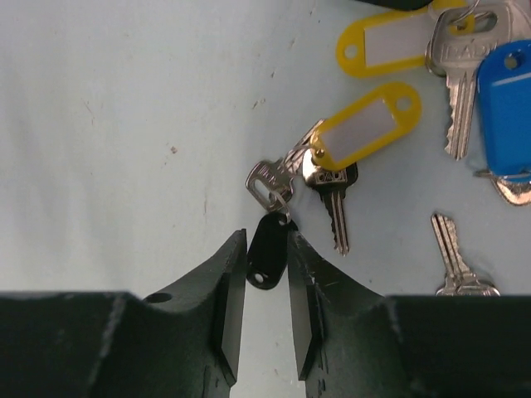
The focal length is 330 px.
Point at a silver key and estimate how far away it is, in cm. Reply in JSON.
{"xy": [456, 54], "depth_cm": 11.6}
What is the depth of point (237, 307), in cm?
10.4
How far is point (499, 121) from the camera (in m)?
0.113
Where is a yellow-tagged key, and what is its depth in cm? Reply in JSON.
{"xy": [387, 112], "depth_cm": 13.1}
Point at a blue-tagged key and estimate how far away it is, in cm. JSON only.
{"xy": [504, 75], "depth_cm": 10.9}
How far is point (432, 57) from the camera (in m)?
0.120
